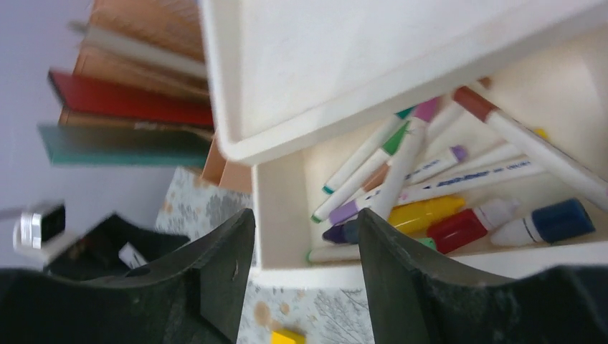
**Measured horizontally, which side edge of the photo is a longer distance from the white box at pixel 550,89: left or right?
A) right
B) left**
B

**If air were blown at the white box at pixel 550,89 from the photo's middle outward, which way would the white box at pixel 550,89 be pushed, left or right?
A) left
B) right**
B

